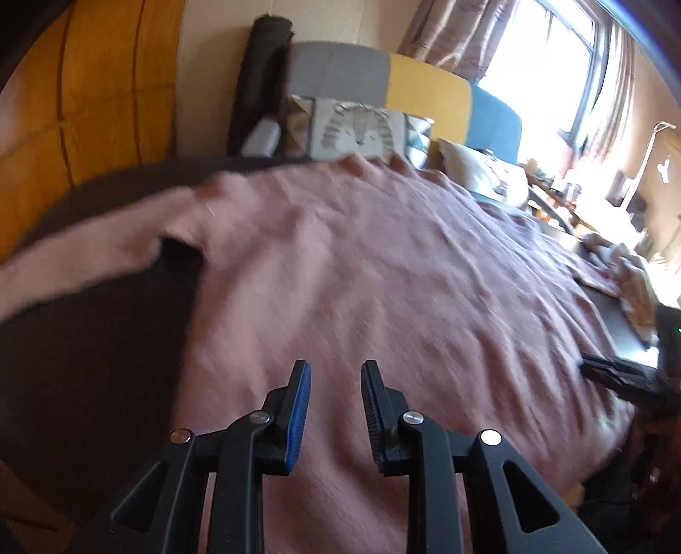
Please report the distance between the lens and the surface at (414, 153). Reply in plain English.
Approximately 0.773 meters.
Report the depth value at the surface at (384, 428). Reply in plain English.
0.072 meters from the camera.
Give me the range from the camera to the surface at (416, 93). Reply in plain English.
That's 0.730 meters.
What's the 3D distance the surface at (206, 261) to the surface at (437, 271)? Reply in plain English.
Roughly 0.215 meters.
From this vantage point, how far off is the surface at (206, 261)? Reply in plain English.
The depth is 0.207 meters.
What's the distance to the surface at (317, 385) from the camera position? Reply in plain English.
That's 0.150 meters.
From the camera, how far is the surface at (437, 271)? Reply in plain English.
Around 0.244 meters.
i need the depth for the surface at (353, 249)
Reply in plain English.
0.248 meters.
